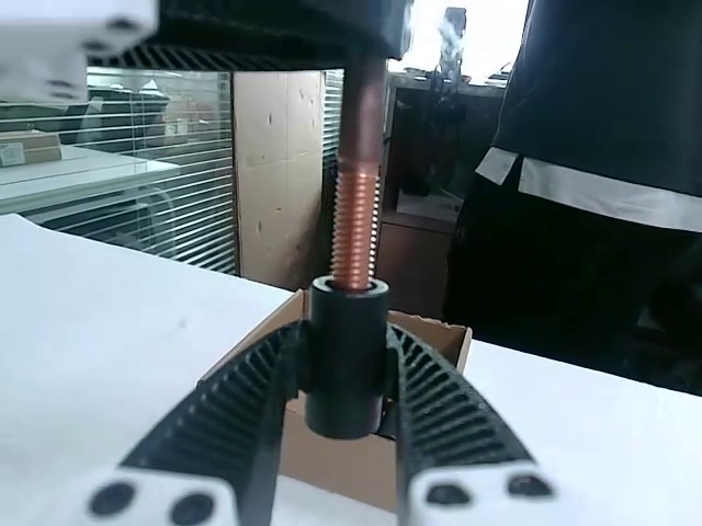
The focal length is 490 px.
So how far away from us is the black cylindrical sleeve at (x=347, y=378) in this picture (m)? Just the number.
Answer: 0.129
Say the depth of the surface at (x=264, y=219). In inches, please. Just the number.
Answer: 48.7
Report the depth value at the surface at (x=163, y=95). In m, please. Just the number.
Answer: 0.980
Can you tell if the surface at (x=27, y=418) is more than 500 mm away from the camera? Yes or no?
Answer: No
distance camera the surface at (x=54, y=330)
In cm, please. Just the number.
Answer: 43.3
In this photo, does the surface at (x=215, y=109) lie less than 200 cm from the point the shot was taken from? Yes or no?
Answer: Yes
